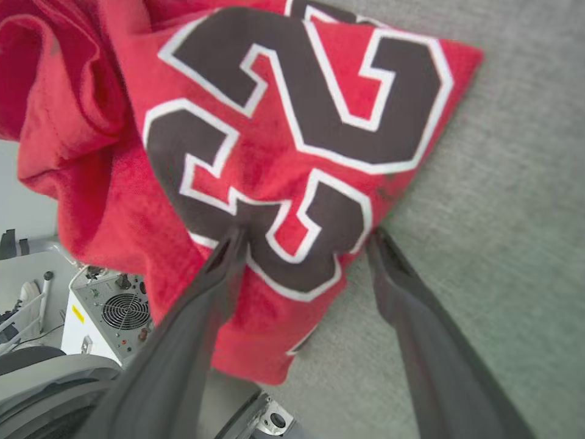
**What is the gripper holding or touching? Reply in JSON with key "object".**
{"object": "red cloth"}

**How far off is the garment at 280,133 from whoever took this picture?**
9.7 centimeters.

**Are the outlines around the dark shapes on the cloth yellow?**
No, they're white.

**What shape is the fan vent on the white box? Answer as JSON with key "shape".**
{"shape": "round"}

**What's the camera's distance to pixel 251,252?**
10.8 centimeters.

